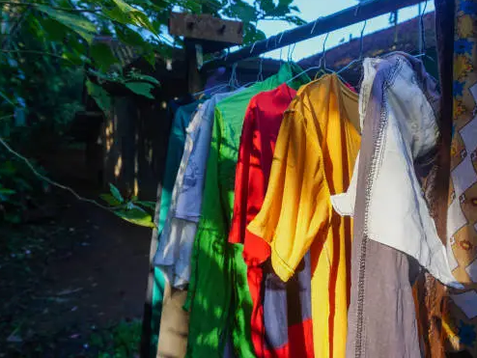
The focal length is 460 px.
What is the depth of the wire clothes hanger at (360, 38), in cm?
135.4
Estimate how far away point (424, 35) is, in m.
1.19
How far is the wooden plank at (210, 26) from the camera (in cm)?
210.9
